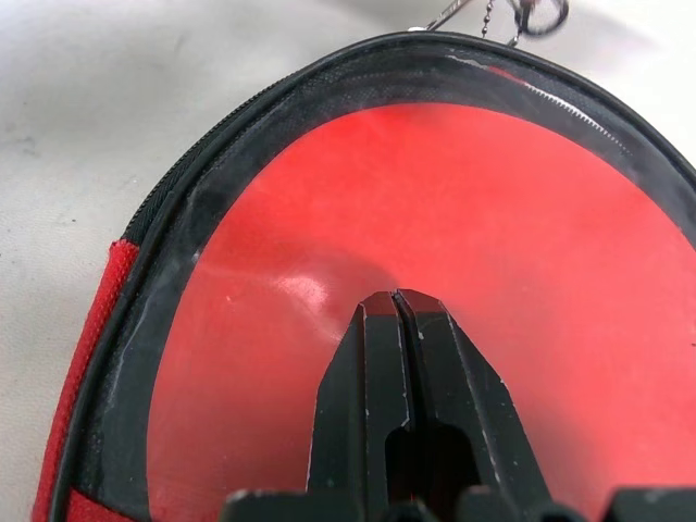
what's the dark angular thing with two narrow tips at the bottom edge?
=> a robot gripper
Along the viewing direction, how far away is the spot at column 158, row 210 (cm)?
=> It's roughly 9.6 cm from the lens.
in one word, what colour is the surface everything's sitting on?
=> white
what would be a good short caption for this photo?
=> gripper over a rounded red and black item
How far off is the spot at column 75, row 85 from whoever took this picture (cm)?
=> Roughly 13.5 cm from the viewpoint.
